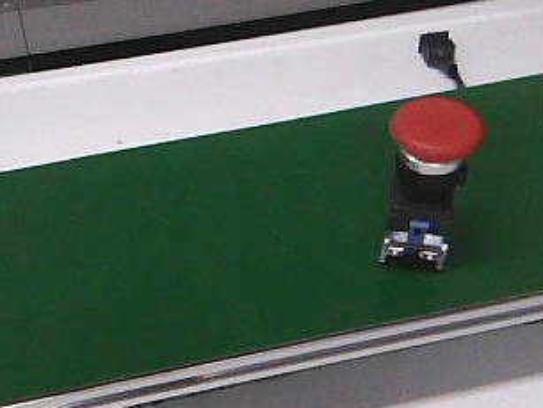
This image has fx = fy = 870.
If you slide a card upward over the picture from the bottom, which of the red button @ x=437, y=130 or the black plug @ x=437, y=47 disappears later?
the black plug
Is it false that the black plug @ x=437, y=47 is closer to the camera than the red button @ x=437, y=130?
yes
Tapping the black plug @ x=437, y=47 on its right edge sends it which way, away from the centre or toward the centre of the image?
toward the centre
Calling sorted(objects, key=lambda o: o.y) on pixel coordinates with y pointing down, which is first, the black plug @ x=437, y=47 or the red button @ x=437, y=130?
the black plug
